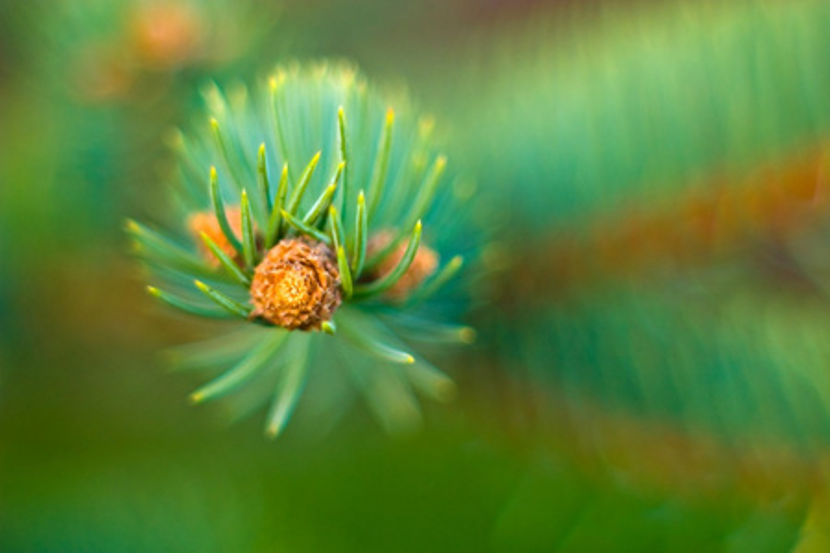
(1) Please tell me the depth of the green pine needle at [343, 155] as seen from the camera. No need to be exact.
Solution: About 12 centimeters
